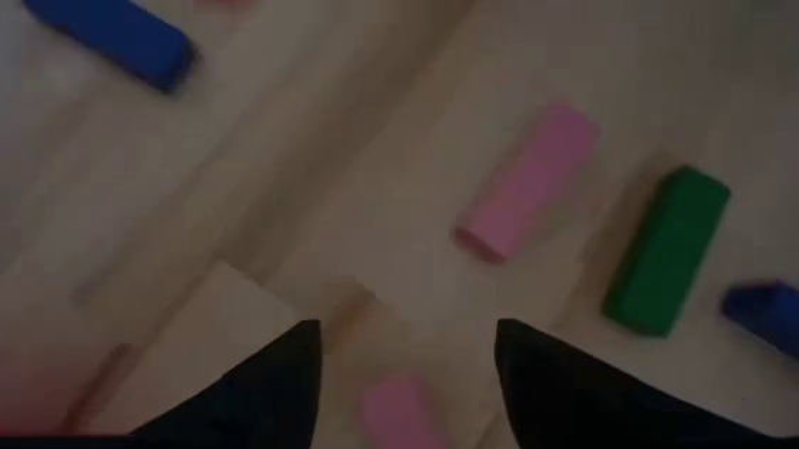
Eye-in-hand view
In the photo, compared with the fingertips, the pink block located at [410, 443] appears lower.
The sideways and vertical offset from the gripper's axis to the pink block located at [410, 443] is 0.3 inches right and 3.3 inches down.
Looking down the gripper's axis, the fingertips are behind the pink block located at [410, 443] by 2.4 inches.
